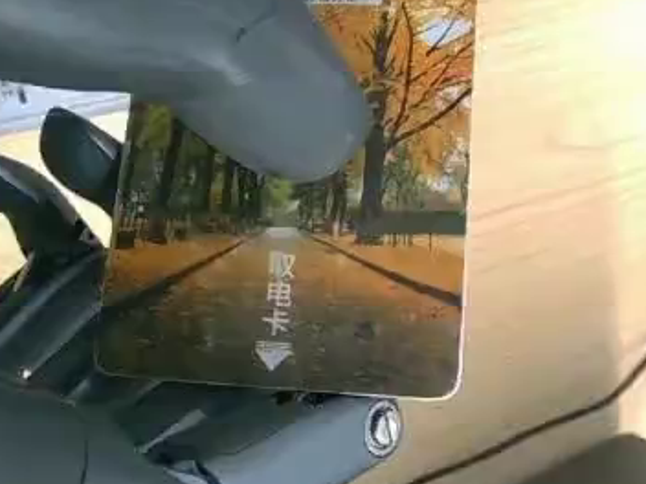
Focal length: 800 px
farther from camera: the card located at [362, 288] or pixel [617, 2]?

pixel [617, 2]

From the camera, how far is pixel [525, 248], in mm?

425mm

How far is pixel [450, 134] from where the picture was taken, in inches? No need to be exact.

5in

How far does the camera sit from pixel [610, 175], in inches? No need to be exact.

17in

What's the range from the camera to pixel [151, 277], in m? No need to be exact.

0.12m

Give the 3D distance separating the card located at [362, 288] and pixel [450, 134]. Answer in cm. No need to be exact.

3cm

